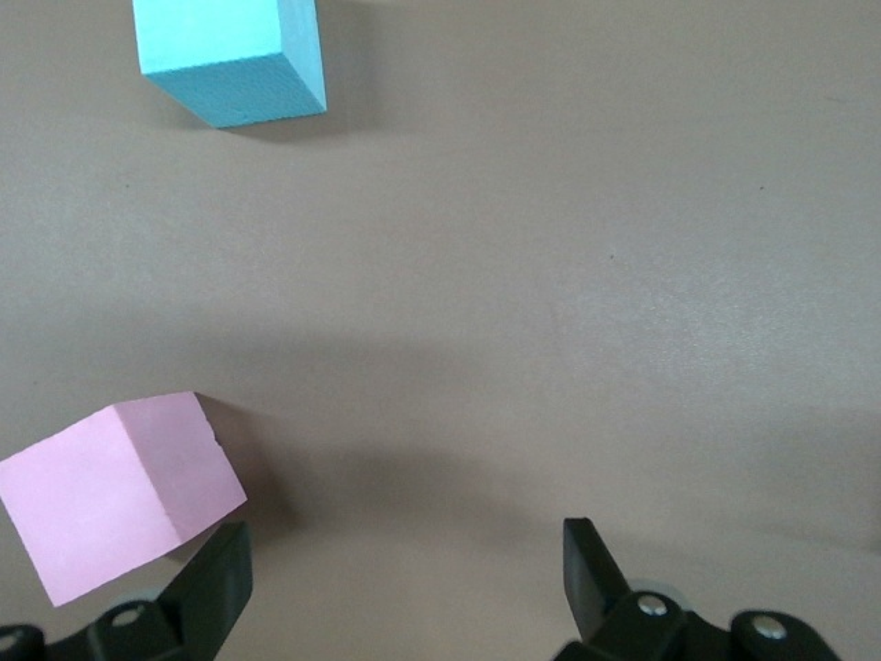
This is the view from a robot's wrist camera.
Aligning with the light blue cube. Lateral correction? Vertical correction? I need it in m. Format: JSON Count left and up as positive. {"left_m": 0.070, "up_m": 0.160}
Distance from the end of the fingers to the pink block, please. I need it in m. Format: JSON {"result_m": 0.128}
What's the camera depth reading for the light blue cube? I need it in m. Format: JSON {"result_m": 0.208}
